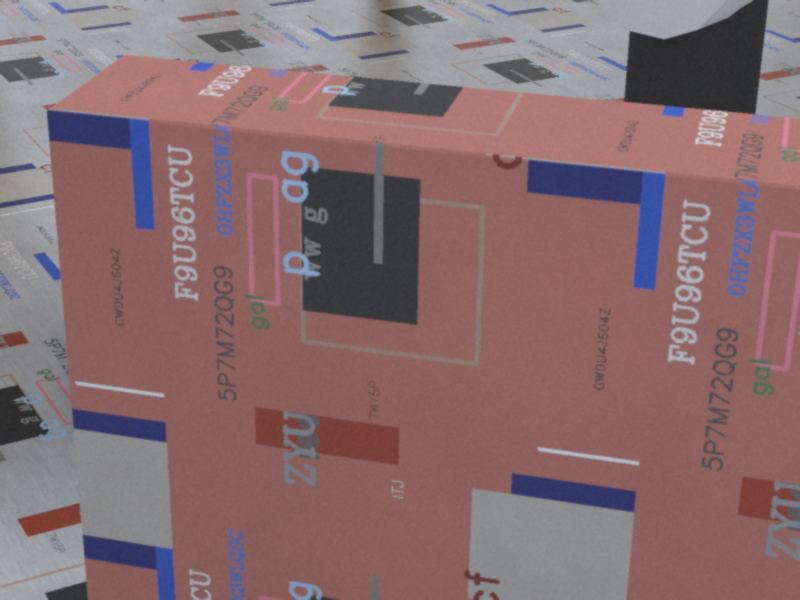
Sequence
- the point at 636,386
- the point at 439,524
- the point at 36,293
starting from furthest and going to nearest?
the point at 36,293
the point at 439,524
the point at 636,386

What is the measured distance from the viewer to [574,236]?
0.46 meters

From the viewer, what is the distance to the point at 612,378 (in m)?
0.47

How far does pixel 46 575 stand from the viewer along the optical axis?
0.62 metres

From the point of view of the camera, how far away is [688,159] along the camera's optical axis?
451mm

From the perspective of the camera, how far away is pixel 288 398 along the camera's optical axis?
503 millimetres

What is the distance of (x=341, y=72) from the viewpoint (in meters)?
1.18

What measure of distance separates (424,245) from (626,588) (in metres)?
0.13

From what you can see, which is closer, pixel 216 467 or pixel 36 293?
pixel 216 467

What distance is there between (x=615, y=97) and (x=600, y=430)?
2.263ft

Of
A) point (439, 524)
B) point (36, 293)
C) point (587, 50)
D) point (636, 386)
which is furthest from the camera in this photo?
point (587, 50)

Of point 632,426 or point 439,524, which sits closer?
point 632,426

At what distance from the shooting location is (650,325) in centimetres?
46.2

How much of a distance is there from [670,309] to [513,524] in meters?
0.09

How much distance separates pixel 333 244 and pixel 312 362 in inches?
1.61

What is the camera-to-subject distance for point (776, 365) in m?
0.46

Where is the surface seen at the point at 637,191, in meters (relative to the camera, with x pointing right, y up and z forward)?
(0.066, 0.030, 0.446)

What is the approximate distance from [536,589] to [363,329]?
0.334ft

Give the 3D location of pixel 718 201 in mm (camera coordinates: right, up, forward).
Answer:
(87, 27, 441)

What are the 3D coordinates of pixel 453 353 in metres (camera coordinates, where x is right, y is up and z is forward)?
(0.016, -0.016, 0.482)

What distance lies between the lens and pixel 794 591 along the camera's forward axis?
0.49 metres

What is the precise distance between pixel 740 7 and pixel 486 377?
0.45 metres
